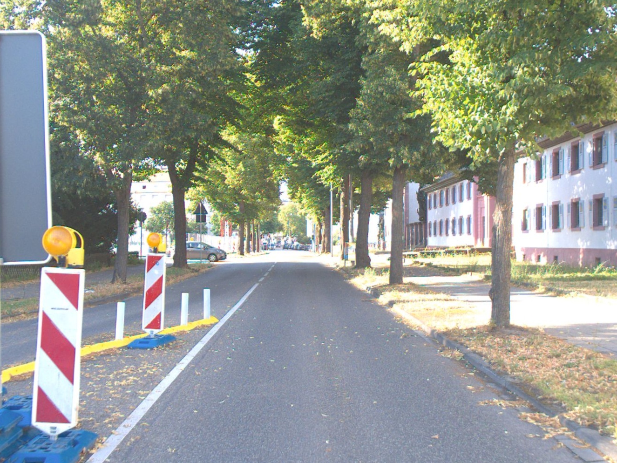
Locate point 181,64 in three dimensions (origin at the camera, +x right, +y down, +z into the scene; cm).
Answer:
(-387, -487, 2301)

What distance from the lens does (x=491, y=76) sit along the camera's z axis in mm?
10896

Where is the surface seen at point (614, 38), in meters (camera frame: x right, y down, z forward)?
(3.98, -2.39, 9.69)

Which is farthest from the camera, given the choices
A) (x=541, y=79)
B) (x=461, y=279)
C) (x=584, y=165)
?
(x=584, y=165)

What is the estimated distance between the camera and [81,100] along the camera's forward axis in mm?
21385

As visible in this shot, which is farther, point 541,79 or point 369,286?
point 369,286

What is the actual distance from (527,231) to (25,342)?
140 ft

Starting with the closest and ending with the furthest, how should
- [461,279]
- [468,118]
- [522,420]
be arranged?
[522,420] → [468,118] → [461,279]

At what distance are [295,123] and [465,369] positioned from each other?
30.9 m

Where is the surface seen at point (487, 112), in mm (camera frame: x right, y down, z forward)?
(2760, -1751, 11540)

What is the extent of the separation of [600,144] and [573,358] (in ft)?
105

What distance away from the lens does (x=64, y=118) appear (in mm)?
20491

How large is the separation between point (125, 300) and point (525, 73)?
13.6 m

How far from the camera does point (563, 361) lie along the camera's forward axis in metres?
8.70

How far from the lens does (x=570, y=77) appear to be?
33.0 feet

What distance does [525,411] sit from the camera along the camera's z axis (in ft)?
22.9

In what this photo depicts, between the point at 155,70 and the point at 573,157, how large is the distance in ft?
88.6

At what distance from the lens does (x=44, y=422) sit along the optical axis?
5.29 metres

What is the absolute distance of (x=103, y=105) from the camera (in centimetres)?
2187

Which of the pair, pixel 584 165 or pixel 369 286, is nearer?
pixel 369 286

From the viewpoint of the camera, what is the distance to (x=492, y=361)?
917cm

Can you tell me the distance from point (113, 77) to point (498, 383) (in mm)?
15590
